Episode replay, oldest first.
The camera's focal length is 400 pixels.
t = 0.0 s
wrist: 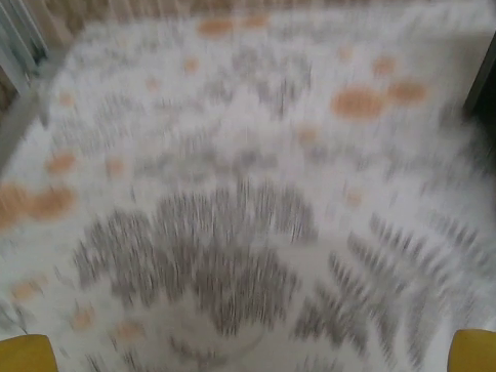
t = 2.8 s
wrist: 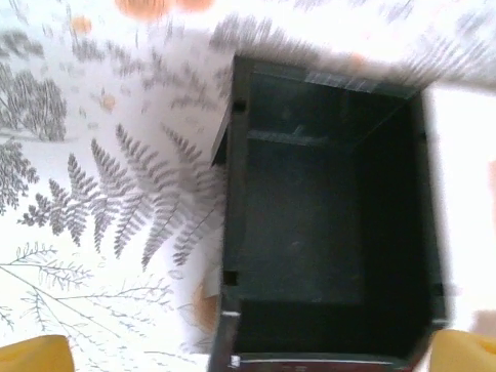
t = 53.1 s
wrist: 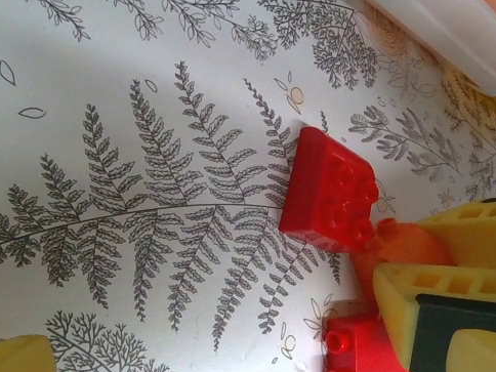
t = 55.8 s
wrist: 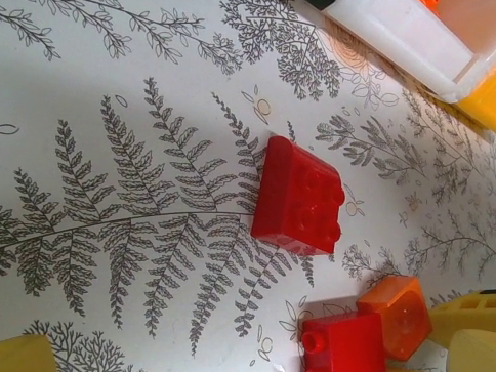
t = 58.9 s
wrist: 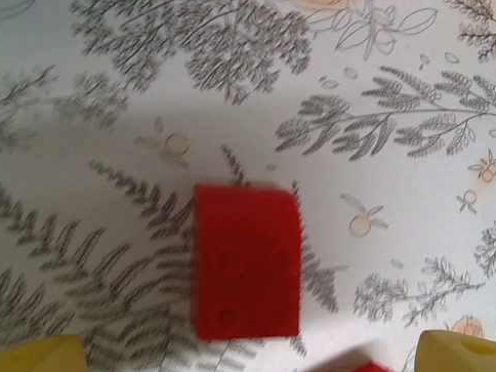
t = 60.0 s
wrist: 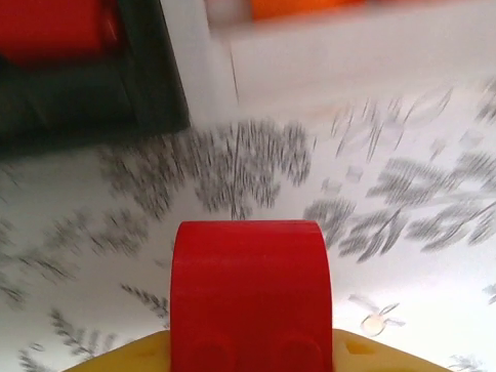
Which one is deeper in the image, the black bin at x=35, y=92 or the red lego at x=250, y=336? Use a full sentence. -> Of the red lego at x=250, y=336 and the black bin at x=35, y=92, the one farther from the camera is the black bin.
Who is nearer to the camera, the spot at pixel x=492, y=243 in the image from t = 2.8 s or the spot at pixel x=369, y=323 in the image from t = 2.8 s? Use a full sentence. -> Of the two, the spot at pixel x=492, y=243 in the image from t = 2.8 s and the spot at pixel x=369, y=323 in the image from t = 2.8 s, the one nearest the camera is the spot at pixel x=369, y=323 in the image from t = 2.8 s.
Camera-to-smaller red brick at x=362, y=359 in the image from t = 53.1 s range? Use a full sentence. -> The estimated depth of the smaller red brick at x=362, y=359 in the image from t = 53.1 s from the camera is 161 millimeters.
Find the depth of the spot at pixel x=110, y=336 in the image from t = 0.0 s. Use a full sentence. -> From where the picture was taken, the spot at pixel x=110, y=336 in the image from t = 0.0 s is about 216 millimeters away.
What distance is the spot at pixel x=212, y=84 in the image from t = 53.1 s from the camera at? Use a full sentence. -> Measured from the camera, the spot at pixel x=212, y=84 in the image from t = 53.1 s is 152 millimeters away.
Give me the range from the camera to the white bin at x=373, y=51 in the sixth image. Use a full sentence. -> The range from the camera to the white bin at x=373, y=51 in the sixth image is 117 millimeters.
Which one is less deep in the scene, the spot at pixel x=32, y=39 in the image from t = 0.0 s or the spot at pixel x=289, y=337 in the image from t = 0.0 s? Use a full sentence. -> Checking the spot at pixel x=32, y=39 in the image from t = 0.0 s against the spot at pixel x=289, y=337 in the image from t = 0.0 s, the one with less depth is the spot at pixel x=289, y=337 in the image from t = 0.0 s.
